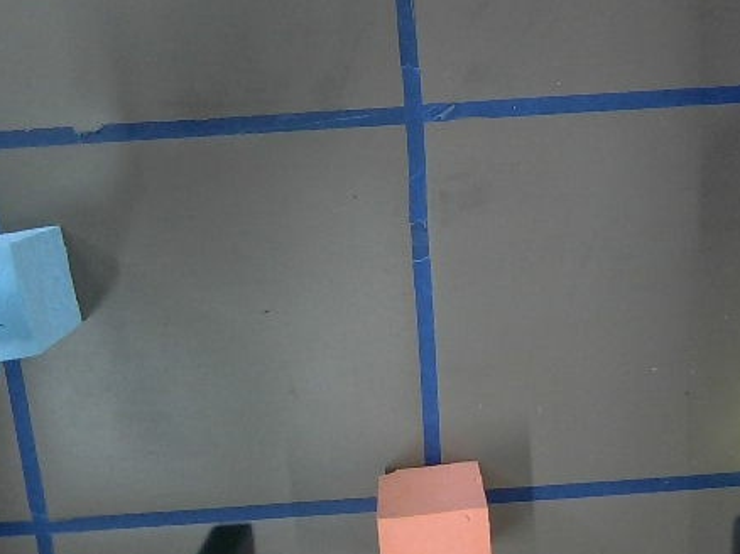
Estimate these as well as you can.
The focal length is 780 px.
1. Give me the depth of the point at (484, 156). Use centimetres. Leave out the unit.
44.4
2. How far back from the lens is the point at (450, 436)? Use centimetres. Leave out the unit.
48.7
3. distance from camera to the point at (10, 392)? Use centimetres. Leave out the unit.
49.3
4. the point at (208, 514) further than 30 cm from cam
Yes
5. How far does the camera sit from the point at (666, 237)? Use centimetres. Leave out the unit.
45.0
